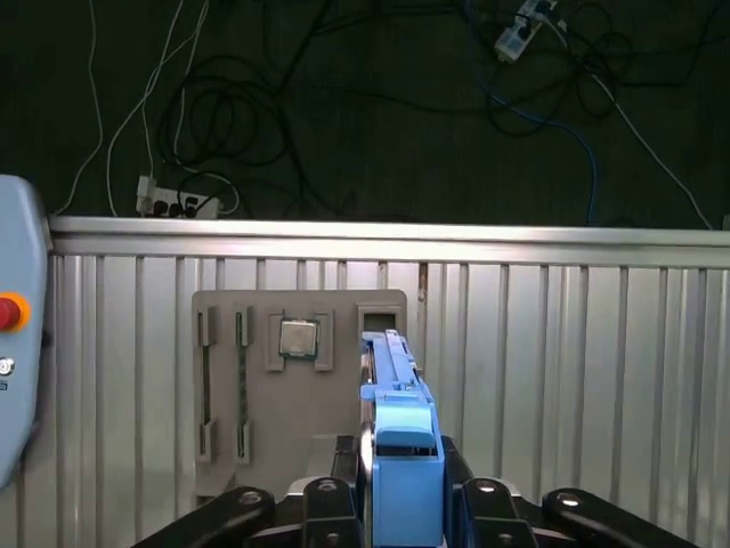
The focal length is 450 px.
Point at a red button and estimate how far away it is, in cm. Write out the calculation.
Pixel: (8, 307)
Edges: (10, 299), (10, 330)
Size in pixels = 330 - 299 = 31 px
True size ≈ 2.8 cm
Distance from the camera = focal length * true size / size in pixels = 450 * 2.8 / 31 = 40.6 cm
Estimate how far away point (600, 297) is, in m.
0.45
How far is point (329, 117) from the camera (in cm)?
127.2
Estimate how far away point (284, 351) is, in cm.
42.8
